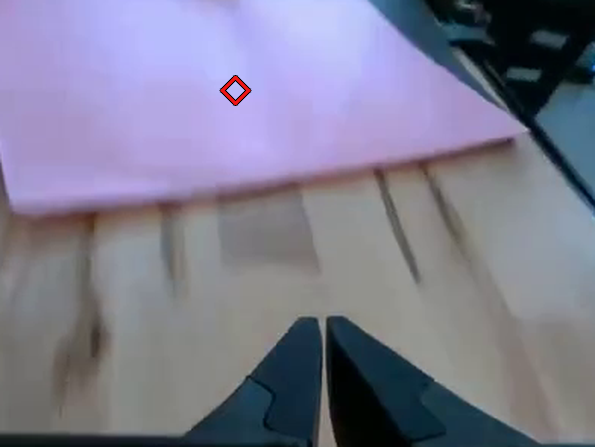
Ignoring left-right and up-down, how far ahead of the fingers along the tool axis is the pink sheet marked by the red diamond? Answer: 21.4 cm
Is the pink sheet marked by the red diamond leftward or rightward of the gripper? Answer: Left
